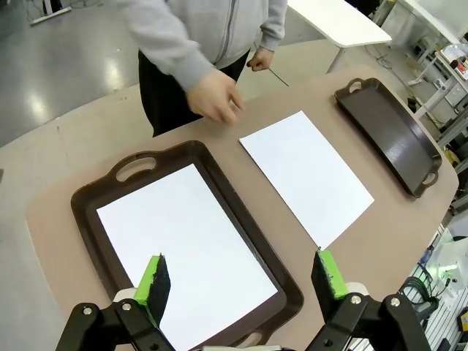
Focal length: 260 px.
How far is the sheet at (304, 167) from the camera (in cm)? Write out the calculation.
Actual span ~ 29.6 cm
Edge pixels: (272, 125), (348, 226)
Apparent span = sqrt((348 - 272)**2 + (226 - 125)**2) = 126 px
Distance from the camera = focal length * actual span / apparent span = 260 * 29.6 / 126 = 61.1 cm
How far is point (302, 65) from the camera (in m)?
2.258
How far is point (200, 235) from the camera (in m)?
0.466
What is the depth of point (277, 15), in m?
0.674
